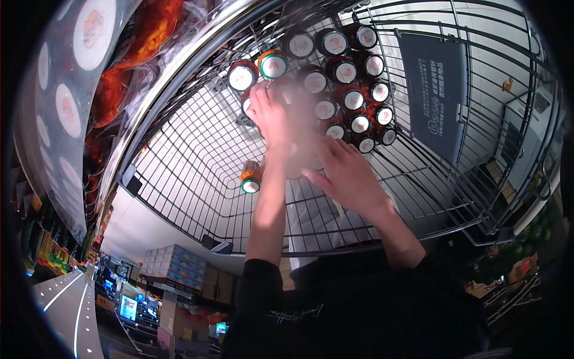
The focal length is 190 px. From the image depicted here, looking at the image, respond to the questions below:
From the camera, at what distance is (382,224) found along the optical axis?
24.8 cm

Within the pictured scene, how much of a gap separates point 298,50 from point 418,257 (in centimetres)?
45.7

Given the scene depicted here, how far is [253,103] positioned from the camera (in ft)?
1.170

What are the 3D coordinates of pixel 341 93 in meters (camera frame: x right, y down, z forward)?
(0.115, -0.196, 0.405)

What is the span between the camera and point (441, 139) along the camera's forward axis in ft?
0.971

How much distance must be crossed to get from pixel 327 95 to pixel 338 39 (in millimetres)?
148

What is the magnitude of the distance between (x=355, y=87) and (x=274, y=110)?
212 millimetres

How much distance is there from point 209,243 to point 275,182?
0.921 ft

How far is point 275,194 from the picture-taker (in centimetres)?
35.9

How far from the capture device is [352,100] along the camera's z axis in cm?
40.2

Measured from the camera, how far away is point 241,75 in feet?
1.085

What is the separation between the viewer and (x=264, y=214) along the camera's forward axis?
342 mm

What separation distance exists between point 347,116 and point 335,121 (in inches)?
1.55

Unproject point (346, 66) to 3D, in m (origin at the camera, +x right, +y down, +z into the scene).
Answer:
(0.115, -0.237, 0.341)

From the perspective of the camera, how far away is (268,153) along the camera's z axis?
0.381m

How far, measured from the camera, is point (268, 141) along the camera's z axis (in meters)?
0.378

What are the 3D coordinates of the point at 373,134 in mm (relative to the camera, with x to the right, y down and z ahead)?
(238, -119, 508)
